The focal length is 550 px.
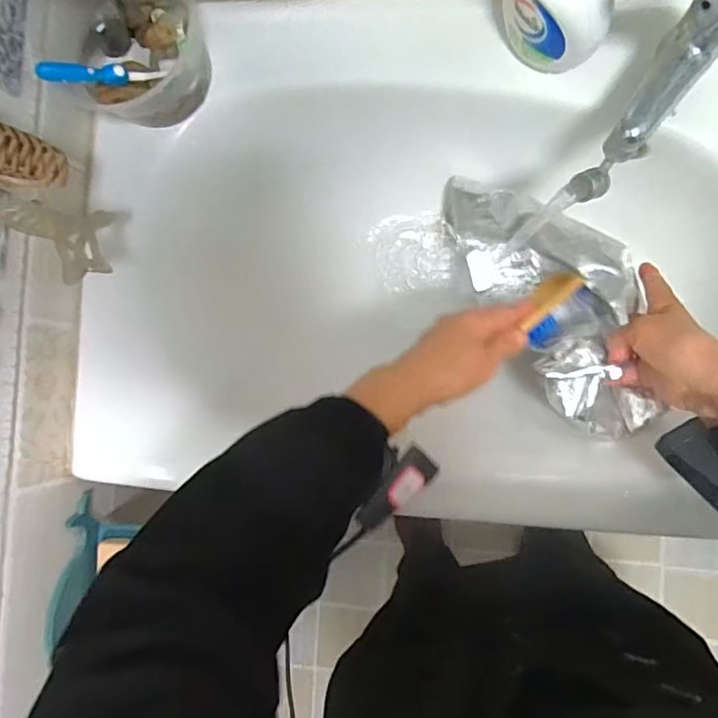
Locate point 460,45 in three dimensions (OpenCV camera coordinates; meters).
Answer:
(0.098, -0.302, 0.532)

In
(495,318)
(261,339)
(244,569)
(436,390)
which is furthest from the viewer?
(261,339)

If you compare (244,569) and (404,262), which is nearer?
(244,569)

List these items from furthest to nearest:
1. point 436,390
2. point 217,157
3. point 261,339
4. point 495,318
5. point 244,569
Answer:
point 261,339 → point 217,157 → point 495,318 → point 436,390 → point 244,569

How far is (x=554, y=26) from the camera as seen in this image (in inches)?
16.82

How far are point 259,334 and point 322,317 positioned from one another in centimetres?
8.0

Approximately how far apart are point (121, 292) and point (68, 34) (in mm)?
237

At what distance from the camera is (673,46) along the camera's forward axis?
415mm

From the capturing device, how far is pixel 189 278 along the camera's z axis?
58.5 centimetres

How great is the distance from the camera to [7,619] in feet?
1.57

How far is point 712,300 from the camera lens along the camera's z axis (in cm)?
57.3

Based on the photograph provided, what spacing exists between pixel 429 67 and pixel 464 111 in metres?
0.06

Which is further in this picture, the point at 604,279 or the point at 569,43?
the point at 604,279

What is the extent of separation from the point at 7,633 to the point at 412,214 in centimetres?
58.0

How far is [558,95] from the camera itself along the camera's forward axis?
53.0 cm

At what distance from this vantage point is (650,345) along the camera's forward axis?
1.393ft

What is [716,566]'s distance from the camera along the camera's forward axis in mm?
1242

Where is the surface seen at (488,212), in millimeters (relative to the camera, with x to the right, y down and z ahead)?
(138, -156, 588)

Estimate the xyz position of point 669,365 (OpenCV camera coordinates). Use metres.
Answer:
(0.235, 0.005, 0.417)

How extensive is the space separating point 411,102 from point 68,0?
1.090ft

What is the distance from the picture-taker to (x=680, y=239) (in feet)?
1.88

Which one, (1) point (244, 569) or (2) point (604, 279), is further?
(2) point (604, 279)

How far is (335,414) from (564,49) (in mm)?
345
